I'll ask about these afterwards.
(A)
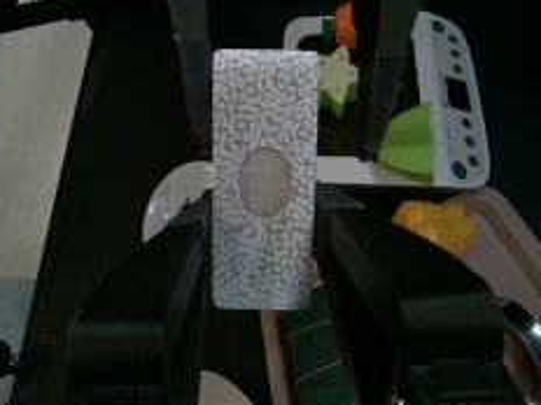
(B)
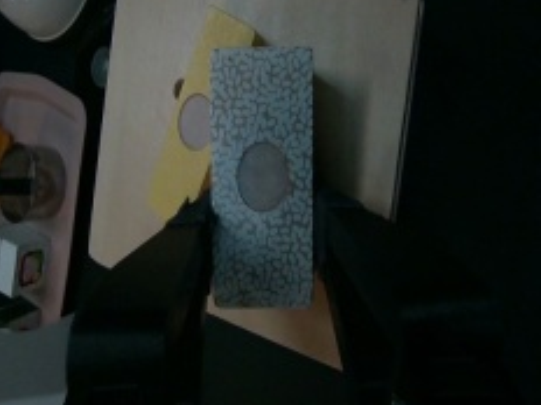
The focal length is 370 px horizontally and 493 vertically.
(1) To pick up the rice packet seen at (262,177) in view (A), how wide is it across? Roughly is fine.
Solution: 3 cm.
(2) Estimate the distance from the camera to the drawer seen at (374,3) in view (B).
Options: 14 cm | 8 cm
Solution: 14 cm
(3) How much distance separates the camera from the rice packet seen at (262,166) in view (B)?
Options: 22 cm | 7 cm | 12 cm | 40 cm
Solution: 12 cm
